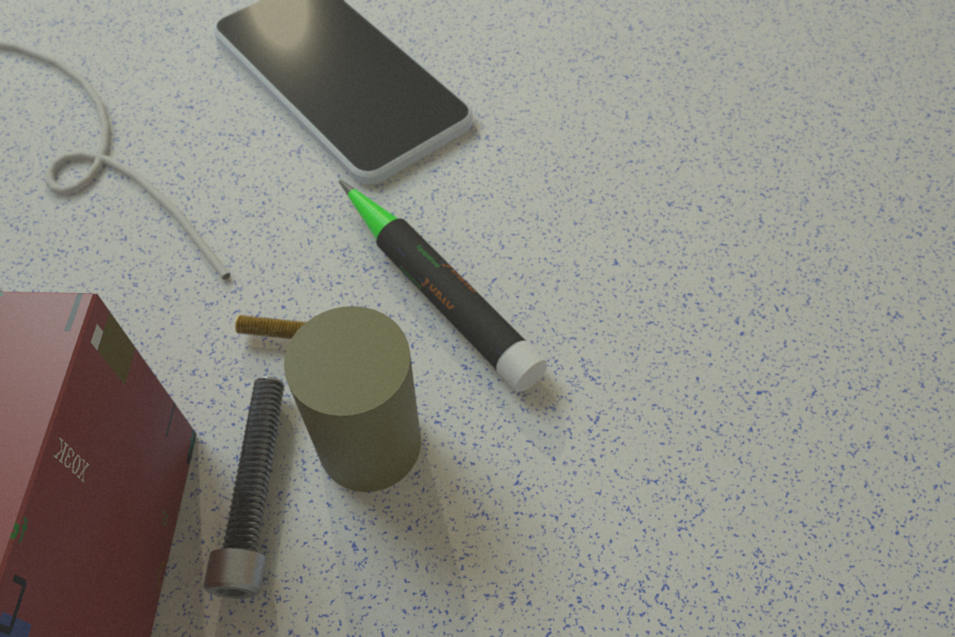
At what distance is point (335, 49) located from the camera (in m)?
0.405

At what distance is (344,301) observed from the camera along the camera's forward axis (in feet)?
1.087

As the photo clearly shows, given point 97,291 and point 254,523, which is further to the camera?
point 97,291

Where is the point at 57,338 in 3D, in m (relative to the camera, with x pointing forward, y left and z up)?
(0.209, 0.111, -0.005)

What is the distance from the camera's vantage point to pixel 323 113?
380 mm

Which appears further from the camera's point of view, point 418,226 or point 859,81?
point 859,81

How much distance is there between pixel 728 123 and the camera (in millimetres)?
390

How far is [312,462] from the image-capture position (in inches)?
11.53

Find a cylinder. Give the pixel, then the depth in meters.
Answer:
(356,396), 0.236 meters

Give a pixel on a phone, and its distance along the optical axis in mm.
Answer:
(345, 83), 391 mm

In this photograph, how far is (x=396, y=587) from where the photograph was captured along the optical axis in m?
0.269

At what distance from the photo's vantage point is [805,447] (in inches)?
11.72

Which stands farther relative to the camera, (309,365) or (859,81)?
(859,81)

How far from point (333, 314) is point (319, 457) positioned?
0.059 meters

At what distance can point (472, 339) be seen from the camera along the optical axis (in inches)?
12.18

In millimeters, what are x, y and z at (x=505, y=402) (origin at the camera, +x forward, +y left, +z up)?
(307, -11, -33)

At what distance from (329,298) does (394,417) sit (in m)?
0.100

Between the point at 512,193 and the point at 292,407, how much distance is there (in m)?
0.141
